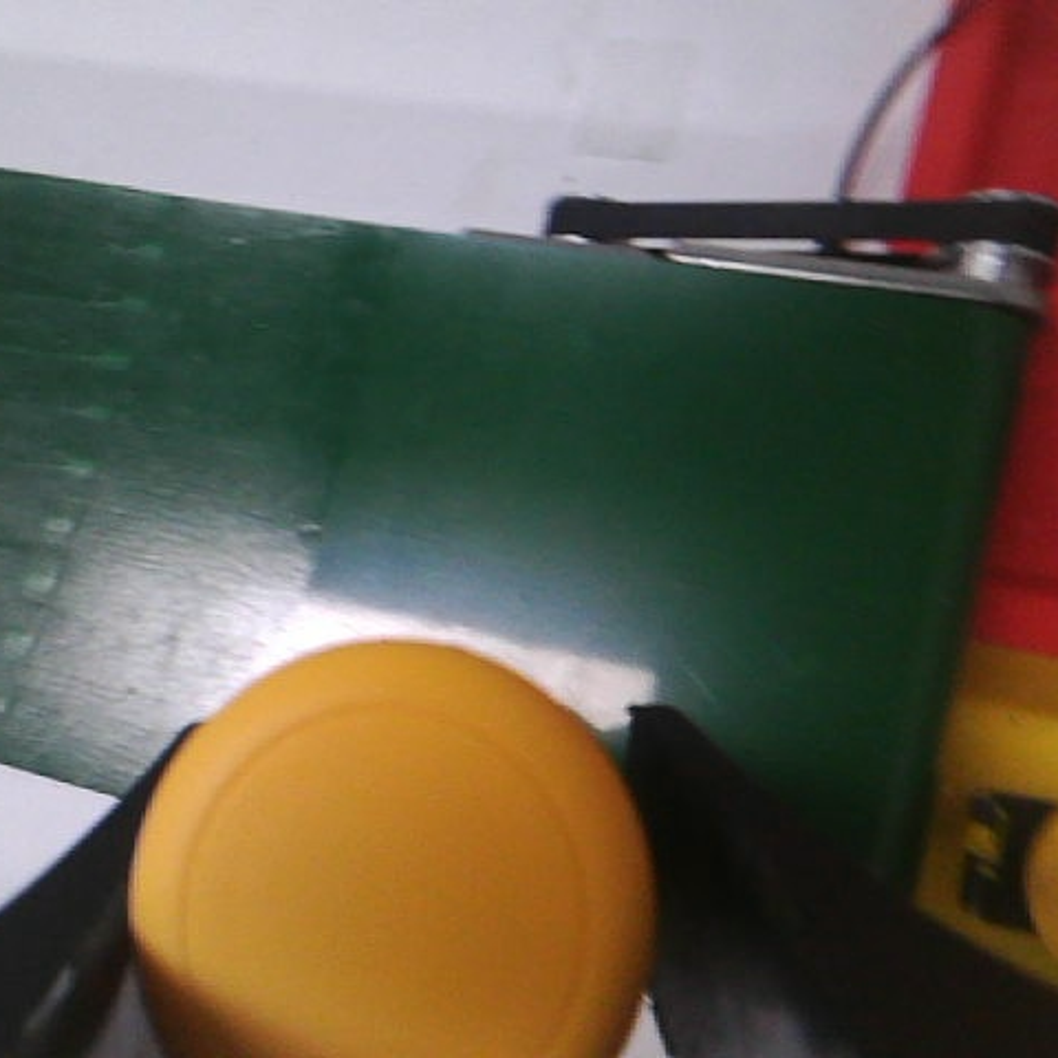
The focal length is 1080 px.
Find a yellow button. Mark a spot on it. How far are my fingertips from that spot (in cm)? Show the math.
Where the fingertips would meet: at (448, 801), depth: about 11.7 cm
Yellow button: at (393, 860), depth: about 8.0 cm
Ahead = object depth - fingertip depth = 8.0 - 11.7 = -3.7 cm
Right of the fingertips: about -0.5 cm
Down from the fingertips: about -0.6 cm
Straight-line distance = sqrt(ahead^2 + right^2 + down^2) = sqrt((-3.7)^2 + (-0.5)^2 + (-0.6)^2) = 3.8 cm
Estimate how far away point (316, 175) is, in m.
0.360
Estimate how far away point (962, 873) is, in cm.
24.7
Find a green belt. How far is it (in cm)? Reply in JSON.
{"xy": [384, 486], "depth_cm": 25.2}
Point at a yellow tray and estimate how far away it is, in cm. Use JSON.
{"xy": [1048, 717], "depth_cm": 27.0}
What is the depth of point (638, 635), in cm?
23.2
